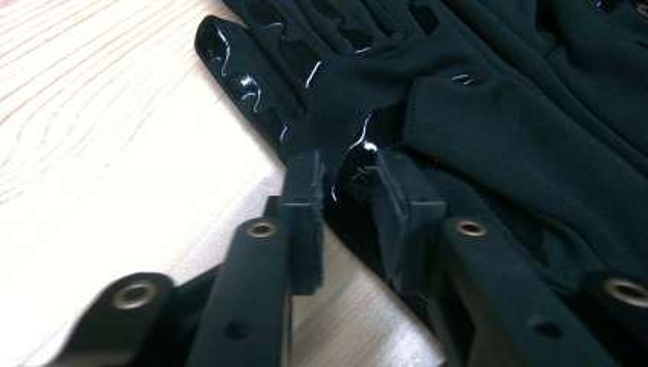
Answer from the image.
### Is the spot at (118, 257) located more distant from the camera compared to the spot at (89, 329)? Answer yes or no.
yes

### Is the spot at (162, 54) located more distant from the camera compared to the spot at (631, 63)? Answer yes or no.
no

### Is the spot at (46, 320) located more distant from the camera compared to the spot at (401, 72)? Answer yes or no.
no

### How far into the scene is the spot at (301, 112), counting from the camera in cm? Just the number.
11.7

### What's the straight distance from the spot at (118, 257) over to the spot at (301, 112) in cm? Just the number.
7.5

